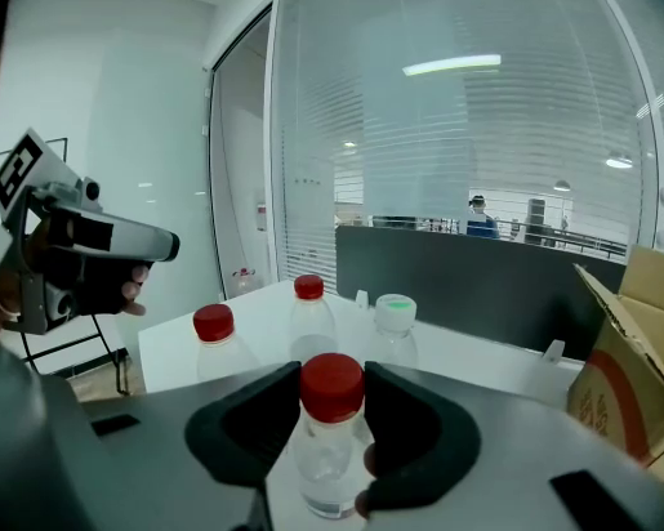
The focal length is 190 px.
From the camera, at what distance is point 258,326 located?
49.9 centimetres

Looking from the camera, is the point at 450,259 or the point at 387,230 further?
the point at 387,230

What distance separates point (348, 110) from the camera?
54.5cm

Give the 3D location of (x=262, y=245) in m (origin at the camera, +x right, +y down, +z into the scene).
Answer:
(-0.737, -0.213, 1.981)

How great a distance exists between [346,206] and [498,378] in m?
0.632

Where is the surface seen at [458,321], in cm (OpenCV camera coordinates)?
(32.2, 14.2, 43.4)

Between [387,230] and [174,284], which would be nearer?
[387,230]

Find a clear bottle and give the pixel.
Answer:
[330,449]

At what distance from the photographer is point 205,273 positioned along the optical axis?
1.458 meters

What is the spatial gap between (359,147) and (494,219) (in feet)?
1.469

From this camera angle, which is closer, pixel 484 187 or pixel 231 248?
pixel 484 187

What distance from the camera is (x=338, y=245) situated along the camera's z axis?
616 mm

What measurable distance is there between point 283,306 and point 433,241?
48.3cm

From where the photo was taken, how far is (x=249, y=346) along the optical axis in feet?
1.378

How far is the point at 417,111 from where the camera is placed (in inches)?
16.92

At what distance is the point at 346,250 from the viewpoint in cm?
60.2

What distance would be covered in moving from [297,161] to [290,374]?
0.809 m

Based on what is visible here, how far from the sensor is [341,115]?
56.6 cm
